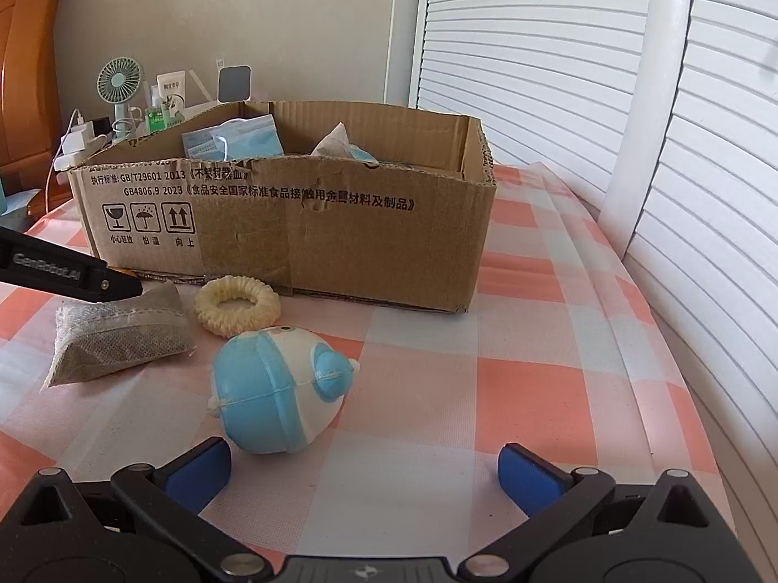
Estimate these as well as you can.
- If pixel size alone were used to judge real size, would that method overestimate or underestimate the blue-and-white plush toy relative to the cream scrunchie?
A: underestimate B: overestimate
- B
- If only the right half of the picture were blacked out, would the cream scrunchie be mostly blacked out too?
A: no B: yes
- A
